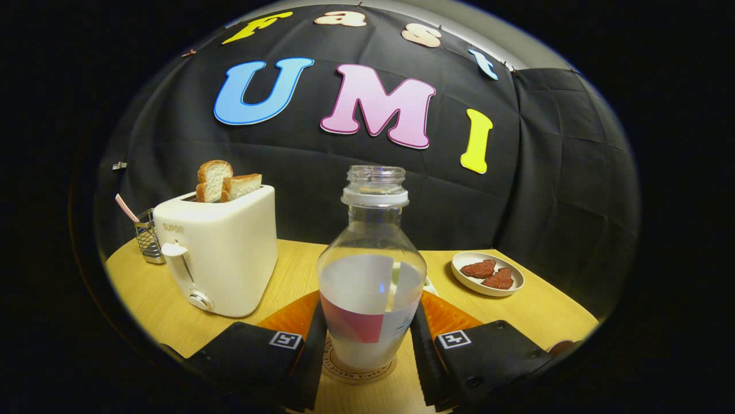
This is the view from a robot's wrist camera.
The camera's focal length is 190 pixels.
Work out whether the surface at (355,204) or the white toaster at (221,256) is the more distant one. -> The white toaster at (221,256).
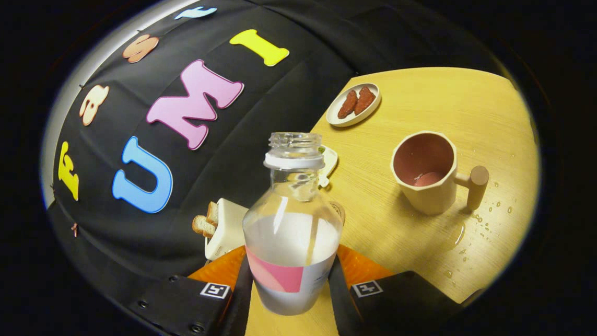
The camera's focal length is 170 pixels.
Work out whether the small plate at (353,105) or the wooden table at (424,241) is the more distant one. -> The small plate.
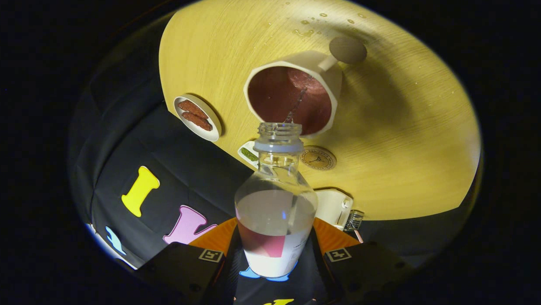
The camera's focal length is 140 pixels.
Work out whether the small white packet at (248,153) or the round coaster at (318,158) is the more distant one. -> The small white packet.
